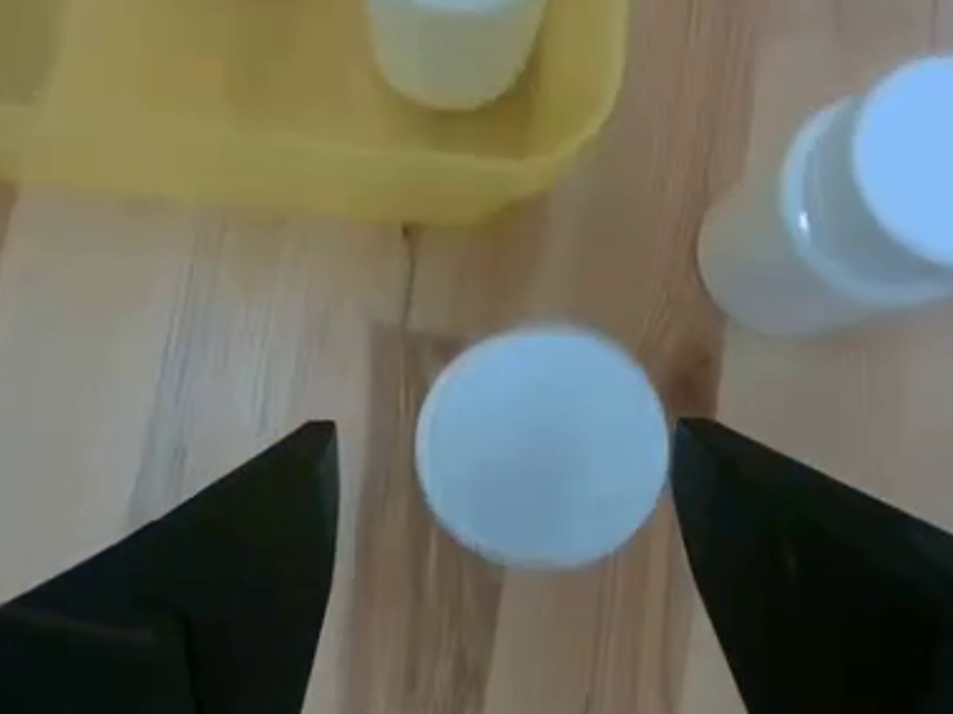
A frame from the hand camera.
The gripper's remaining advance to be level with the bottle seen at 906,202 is 2.9 cm.
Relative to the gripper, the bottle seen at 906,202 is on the right.
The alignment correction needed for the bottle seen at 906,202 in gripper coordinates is 6.3 cm to the right and 2.9 cm up.
